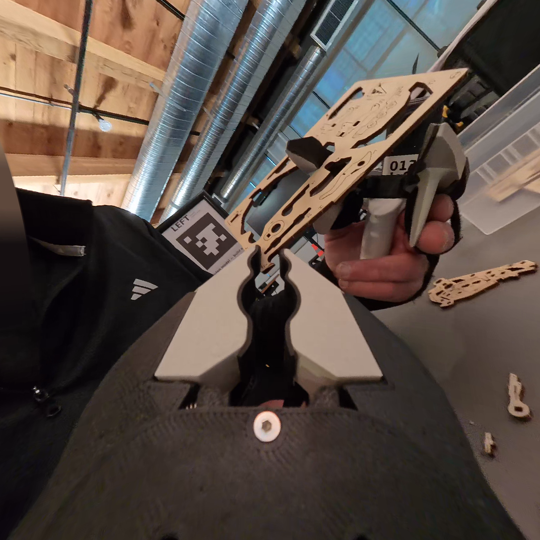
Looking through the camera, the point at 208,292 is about nine centimetres away.
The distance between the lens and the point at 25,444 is sixteen centimetres.
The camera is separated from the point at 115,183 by three hundred thirty-six centimetres.
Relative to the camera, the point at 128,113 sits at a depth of two hundred eighty-six centimetres.
